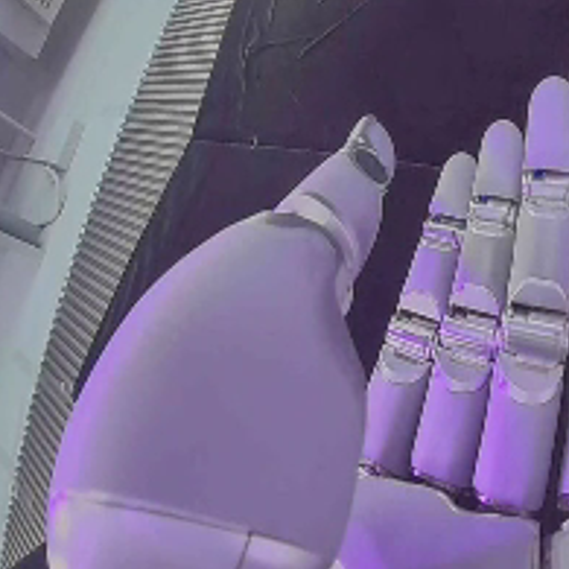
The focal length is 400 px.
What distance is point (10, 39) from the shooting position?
62.68 inches

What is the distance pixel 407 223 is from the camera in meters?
0.778

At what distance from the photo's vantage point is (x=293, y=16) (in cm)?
111.1

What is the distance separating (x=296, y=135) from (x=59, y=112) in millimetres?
1533

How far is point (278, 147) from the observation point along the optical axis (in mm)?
1049

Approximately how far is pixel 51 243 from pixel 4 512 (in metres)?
1.004

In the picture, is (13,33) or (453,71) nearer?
(453,71)

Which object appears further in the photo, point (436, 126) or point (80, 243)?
point (80, 243)

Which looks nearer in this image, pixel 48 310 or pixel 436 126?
pixel 436 126

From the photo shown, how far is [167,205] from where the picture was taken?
128.4 cm

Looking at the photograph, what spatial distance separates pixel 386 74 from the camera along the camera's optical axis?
2.866 feet

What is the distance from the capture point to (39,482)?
1.381 metres

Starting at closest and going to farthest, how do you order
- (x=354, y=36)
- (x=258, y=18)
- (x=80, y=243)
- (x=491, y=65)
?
(x=491, y=65) → (x=354, y=36) → (x=258, y=18) → (x=80, y=243)

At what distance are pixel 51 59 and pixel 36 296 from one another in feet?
3.585

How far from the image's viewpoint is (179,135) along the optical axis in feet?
4.489

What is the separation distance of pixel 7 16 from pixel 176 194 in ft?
4.406

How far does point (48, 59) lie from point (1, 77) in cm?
28.0

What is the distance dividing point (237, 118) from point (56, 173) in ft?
3.591

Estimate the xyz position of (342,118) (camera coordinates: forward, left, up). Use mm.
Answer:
(931, -141, 330)

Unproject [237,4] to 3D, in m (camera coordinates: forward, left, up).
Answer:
(1.288, 0.186, 0.808)

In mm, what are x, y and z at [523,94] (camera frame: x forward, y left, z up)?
(657, -475, 302)

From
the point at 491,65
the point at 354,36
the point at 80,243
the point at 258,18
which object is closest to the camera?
the point at 491,65

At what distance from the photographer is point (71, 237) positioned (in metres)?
1.578
